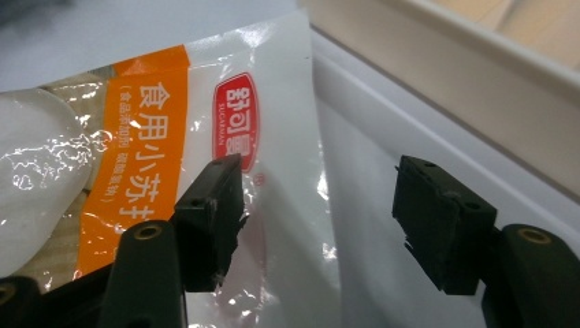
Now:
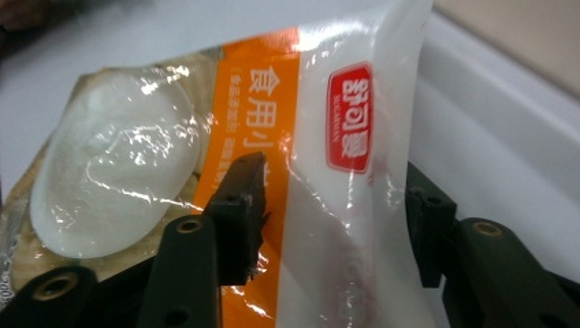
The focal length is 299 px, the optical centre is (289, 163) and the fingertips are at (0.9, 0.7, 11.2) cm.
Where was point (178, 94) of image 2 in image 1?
[67, 114]
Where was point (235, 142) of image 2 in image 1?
[128, 157]
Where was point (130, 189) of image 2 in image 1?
[13, 214]
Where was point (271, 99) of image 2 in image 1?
[162, 112]
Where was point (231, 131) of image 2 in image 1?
[124, 146]
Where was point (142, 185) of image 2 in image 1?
[27, 208]
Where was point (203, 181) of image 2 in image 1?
[92, 196]
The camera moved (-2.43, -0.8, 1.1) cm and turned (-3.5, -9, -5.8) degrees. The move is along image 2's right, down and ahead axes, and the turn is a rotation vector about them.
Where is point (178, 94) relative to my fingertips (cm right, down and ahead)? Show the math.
Match in image 1: (67, 114)
Lens distortion: small
Without the rotation = (67, 114) rotated by (3.5, 9, 5.8) degrees = (137, 82)
Parallax in x = 137 - 178 = -41 px
Pixels from centre = 137 - 289 = -152 px
Depth = (focal length * move right - pixels from centre * move ahead) / parallax = (299 * (-2.43) - (-152) * 1.1) / (-41) = (-726.57 - (-167.2)) / (-41) = -559.37 / (-41) = 13.6 cm
Right of the camera = (x - centre x) * depth / focal length = (178 - 289) * 13.6 / 299 = -5.0 cm
Down from the camera = (y - centre y) * depth / focal length = (94 - 163) * 13.6 / 299 = -3.1 cm
Offset = (right, down, depth) - fingertips = (-5.0, -3.1, 13.6) - (0.9, 0.7, 11.2) = (-5.9, -3.8, 2.4) cm
Between the fingers? no
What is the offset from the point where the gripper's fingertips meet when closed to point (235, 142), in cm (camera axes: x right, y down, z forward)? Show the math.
Match in image 1: (128, 157)
Lens distortion: small
Without the rotation = (128, 157) rotated by (3.5, 9, 5.8) degrees = (186, 127)
Parallax in x = 186 - 235 = -49 px
Pixels from centre = 186 - 289 = -103 px
Depth = (focal length * move right - pixels from centre * move ahead) / parallax = (299 * (-2.43) - (-103) * 1.1) / (-49) = (-726.57 - (-113.3)) / (-49) = -613.27 / (-49) = 12.5 cm
Right of the camera = (x - centre x) * depth / focal length = (235 - 289) * 12.5 / 299 = -2.3 cm
Down from the camera = (y - centre y) * depth / focal length = (142 - 163) * 12.5 / 299 = -0.9 cm
Offset = (right, down, depth) - fingertips = (-2.3, -0.9, 12.5) - (0.9, 0.7, 11.2) = (-3.2, -1.6, 1.3) cm
Between the fingers? no
